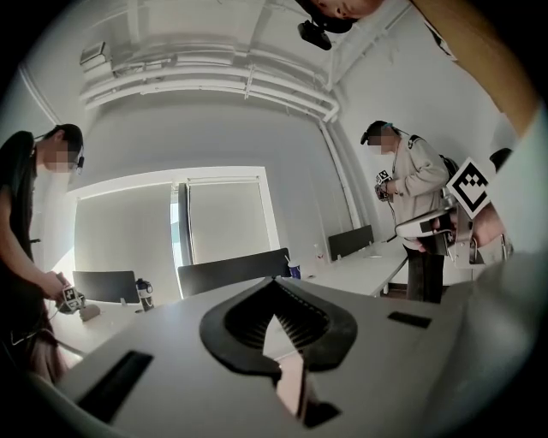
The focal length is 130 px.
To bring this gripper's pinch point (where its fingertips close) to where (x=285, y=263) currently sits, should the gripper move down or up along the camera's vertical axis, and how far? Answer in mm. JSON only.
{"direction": "down", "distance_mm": 299}

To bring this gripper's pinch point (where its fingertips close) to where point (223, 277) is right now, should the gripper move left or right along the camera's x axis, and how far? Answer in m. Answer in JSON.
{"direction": "left", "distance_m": 0.339}

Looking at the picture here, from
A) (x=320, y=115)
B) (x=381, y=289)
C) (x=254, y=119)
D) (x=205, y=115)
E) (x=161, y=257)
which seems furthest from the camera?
(x=320, y=115)

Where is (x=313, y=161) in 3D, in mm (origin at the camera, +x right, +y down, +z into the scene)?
(517, -733, 1533)

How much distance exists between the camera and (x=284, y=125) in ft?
4.944

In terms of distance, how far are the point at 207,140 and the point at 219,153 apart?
0.199 m

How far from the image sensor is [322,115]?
5.672 ft

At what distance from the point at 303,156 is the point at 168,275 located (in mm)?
1835

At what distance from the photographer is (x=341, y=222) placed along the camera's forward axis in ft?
4.803

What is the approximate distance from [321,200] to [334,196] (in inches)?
10.09

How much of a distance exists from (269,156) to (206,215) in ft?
2.770

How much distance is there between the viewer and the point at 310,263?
3.856ft

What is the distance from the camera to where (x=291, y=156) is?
1.394 m

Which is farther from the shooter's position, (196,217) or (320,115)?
(320,115)

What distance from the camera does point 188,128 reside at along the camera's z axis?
99.3cm

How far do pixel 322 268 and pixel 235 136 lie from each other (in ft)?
4.907

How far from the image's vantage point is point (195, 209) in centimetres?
104.5

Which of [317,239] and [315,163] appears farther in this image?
[315,163]

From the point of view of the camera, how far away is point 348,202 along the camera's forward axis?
5.122 feet

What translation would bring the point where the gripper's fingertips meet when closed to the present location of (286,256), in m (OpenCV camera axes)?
(0.093, 0.242, 0.865)

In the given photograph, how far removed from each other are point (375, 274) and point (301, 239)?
678 millimetres

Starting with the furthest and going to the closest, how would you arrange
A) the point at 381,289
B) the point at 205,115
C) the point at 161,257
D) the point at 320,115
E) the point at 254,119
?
the point at 320,115, the point at 254,119, the point at 205,115, the point at 161,257, the point at 381,289

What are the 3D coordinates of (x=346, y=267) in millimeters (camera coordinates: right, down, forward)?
(587, 397, 923)

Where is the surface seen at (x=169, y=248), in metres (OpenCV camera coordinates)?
(-0.832, 0.242, 0.853)

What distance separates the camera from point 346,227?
1.486 m

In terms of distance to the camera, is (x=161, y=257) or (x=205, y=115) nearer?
(x=161, y=257)

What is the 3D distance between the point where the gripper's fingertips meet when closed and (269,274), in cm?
86.9
